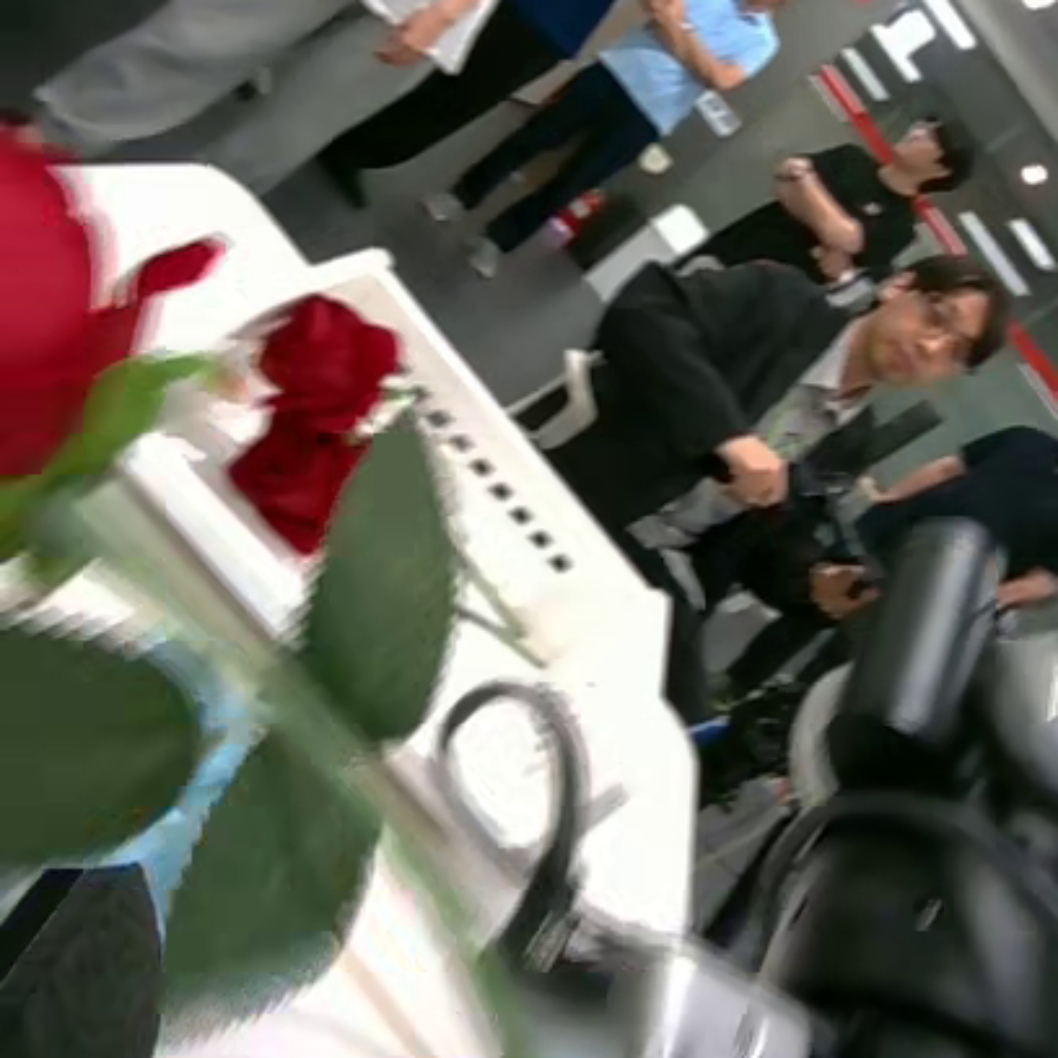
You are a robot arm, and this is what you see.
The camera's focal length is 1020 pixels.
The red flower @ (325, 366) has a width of 7.6 cm.
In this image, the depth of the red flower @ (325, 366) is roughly 60.3 cm.
